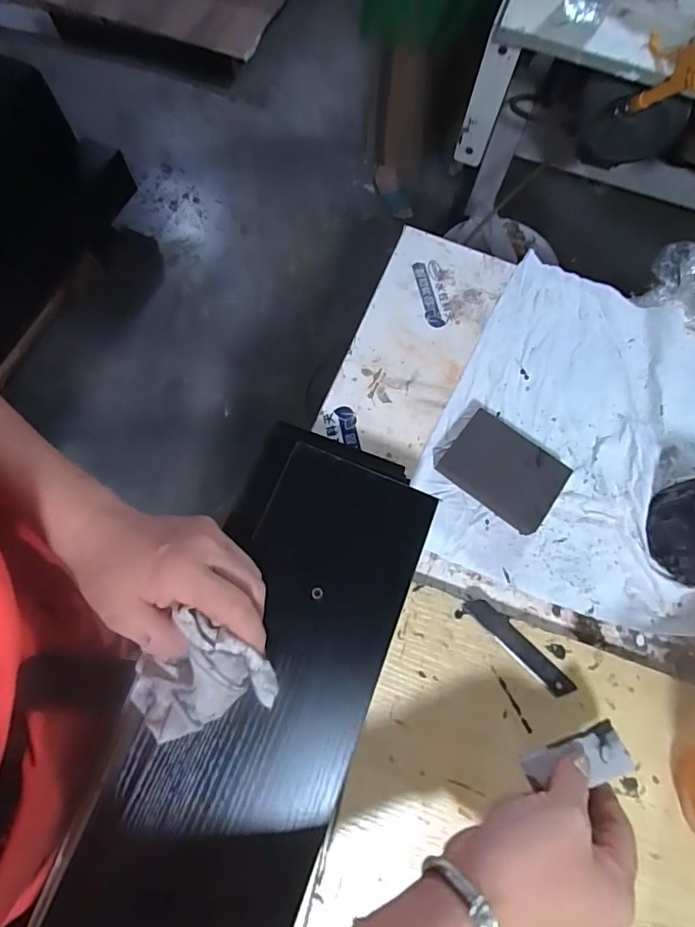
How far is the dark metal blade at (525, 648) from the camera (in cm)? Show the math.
Edge pixels: (467, 599), (571, 693)
True size ≈ 11.3 cm
Size in the image = √((571 - 467)² + (693 - 599)²) = 140 px
Focal length ≈ 490 px
Distance from the camera = focal length × true size / size in the image = 490 × 11.3 / 140 = 39.5 cm
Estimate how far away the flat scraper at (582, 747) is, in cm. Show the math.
Edge pixels: (530, 786), (624, 744)
True size ≈ 6.9 cm
Size in the image = √((624 - 530)² + (786 - 744)²) = 103 px
Distance from the camera = focal length × true size / size in the image = 490 × 6.9 / 103 = 32.8 cm
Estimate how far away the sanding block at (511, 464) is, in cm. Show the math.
Edge pixels: (456, 435), (552, 506)
True size ≈ 10.8 cm
Size in the image = √((552 - 456)² + (506 - 435)²) = 119 px
Distance from the camera = focal length × true size / size in the image = 490 × 10.8 / 119 = 44.5 cm
